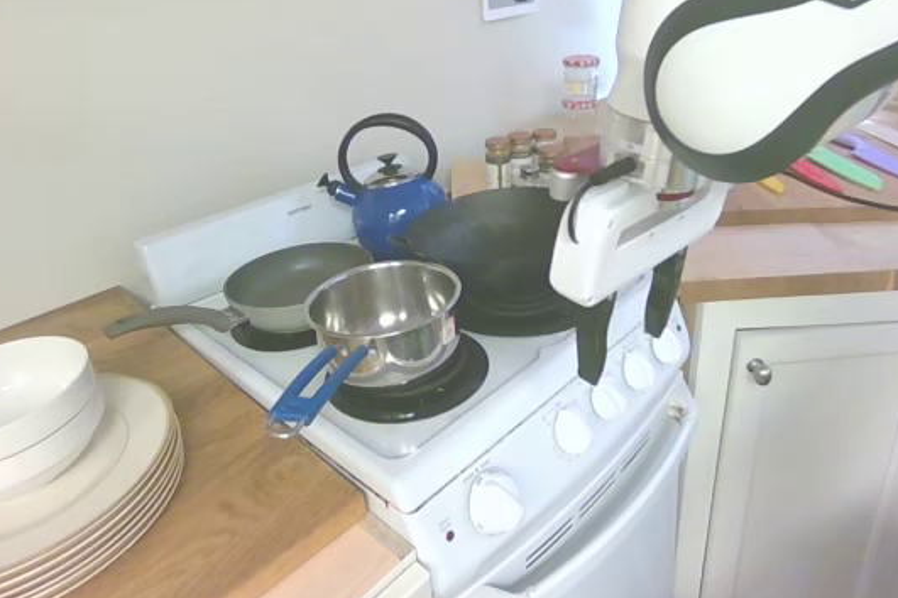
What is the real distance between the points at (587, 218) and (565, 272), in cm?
4.5
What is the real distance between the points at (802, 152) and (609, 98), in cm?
17.9
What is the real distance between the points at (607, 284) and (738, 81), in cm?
20.1
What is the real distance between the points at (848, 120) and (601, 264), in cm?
17.5
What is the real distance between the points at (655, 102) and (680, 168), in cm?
11.6
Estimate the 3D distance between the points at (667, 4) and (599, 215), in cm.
14.3
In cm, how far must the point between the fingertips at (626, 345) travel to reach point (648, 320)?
4.0
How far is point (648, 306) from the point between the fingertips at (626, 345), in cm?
4.5
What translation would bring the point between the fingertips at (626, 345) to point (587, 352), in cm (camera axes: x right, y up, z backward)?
-4.1, 0.1, 3.2
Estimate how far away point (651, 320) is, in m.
0.605
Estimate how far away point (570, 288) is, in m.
0.475
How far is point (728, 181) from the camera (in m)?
0.559
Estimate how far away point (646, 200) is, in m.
0.479
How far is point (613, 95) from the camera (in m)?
0.483
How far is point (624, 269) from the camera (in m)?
0.493
